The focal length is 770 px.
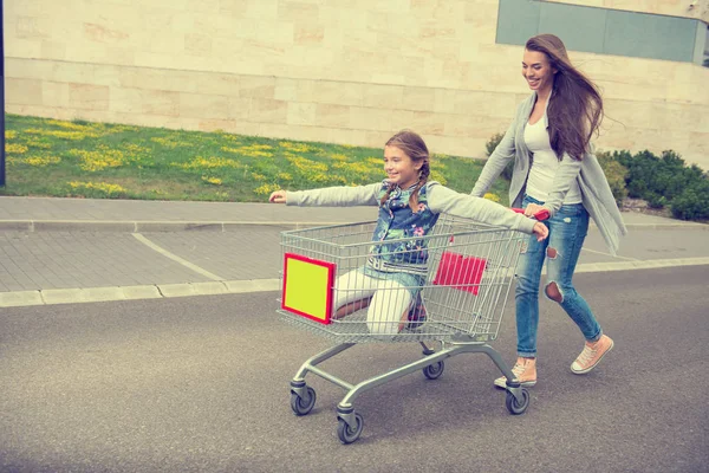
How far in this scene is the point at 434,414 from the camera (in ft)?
15.1

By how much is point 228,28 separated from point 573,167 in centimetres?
1917

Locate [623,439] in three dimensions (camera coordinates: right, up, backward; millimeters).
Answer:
(1534, -1156, -4379)

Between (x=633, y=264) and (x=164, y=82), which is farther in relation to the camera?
(x=164, y=82)

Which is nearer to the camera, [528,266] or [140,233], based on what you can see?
[528,266]

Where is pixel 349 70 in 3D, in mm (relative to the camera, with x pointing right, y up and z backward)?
(-163, 5101, -23578)

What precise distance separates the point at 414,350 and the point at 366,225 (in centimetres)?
155

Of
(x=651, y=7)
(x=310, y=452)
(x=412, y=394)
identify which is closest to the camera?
(x=310, y=452)

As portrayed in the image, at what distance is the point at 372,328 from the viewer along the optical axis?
4094mm

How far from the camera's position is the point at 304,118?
23.3m

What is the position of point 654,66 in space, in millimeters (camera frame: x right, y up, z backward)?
(10260, 5808, -26281)

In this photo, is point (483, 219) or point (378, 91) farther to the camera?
point (378, 91)

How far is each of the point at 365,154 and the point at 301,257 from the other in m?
17.4

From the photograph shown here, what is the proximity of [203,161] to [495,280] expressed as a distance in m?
12.2

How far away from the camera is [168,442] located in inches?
154

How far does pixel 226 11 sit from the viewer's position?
2236 cm

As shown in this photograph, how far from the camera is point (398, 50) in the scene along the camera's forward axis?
23.8m

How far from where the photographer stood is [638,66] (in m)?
26.2

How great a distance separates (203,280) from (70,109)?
51.5 feet

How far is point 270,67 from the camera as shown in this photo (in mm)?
22922

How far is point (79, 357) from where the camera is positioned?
5.21m

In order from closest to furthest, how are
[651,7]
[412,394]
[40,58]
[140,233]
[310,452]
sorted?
[310,452], [412,394], [140,233], [40,58], [651,7]

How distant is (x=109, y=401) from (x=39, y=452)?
0.76 meters
